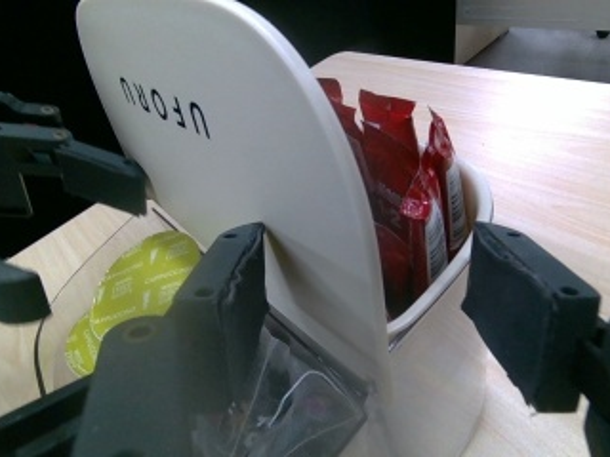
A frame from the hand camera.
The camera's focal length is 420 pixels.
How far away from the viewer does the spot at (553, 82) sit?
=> Around 39.6 cm.
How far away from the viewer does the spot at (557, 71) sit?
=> Around 155.3 cm.
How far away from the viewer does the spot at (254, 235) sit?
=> Around 8.4 cm.
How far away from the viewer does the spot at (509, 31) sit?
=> Around 193.5 cm.
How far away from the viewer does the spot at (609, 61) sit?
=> Around 149.5 cm.
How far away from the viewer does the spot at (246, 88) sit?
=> Around 7.0 cm.
